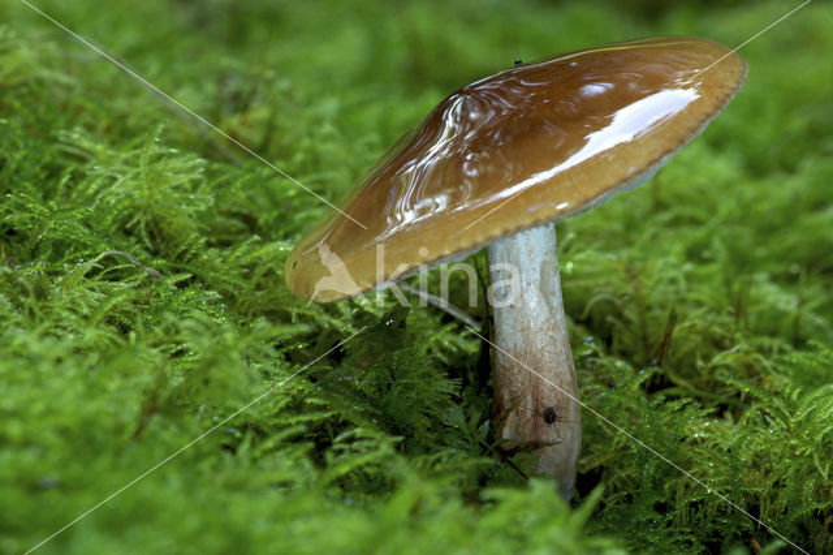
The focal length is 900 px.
### Tell me: the brown mushroom cap @ (517, 159) or the white stem @ (535, 352), which is nearer the camera?
the brown mushroom cap

### what depth is the small insect on stem @ (549, 414) at
13.2 cm

### Please give distance of the white stem @ (535, 352) from the brown mushroom cap @ (517, 159).
3.6 cm

### Please tell me the depth of the spot at pixel (172, 459) as seen from the camera.
9.6 cm

### So is the spot at pixel (345, 355) further from the camera than 6.3 cm, would you say?
yep

### Which is the more distant of the spot at pixel (509, 188) and the spot at pixel (669, 271)?
the spot at pixel (669, 271)

